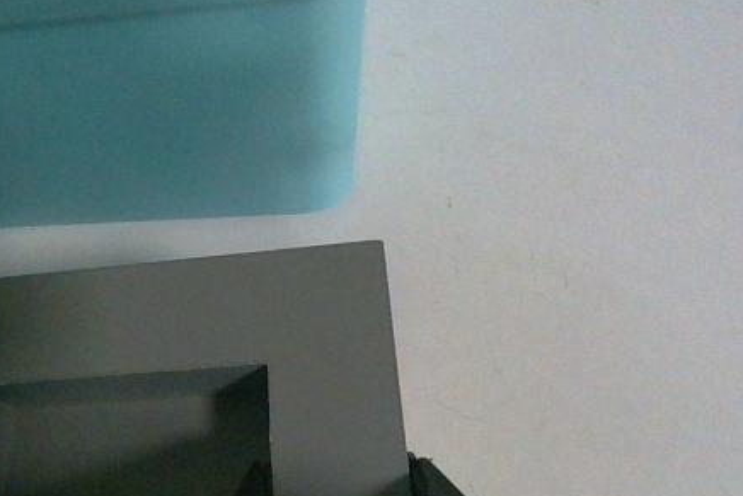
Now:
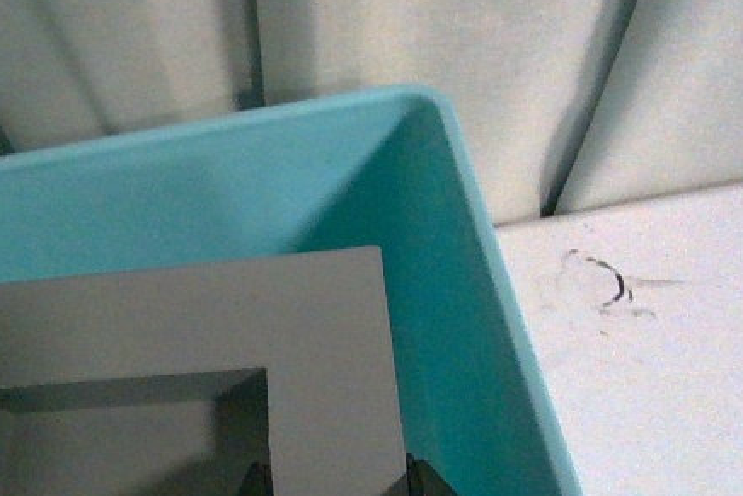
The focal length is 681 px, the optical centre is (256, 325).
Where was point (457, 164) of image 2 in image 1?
out of view
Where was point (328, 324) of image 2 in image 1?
moved
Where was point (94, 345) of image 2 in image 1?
moved
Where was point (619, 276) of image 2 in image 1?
out of view
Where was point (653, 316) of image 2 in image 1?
out of view
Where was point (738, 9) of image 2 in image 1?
out of view
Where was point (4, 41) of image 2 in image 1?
out of view
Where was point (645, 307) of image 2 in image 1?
out of view
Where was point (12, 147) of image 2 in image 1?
out of view
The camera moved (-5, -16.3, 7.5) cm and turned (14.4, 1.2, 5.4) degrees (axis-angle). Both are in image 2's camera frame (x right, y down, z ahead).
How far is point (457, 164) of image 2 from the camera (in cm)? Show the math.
In image 1: out of view, so can't triangulate
Estimated depth ≈ 16.4 cm
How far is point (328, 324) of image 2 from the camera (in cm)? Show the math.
In image 1: it moved, so can't triangulate
Estimated depth ≈ 10.1 cm
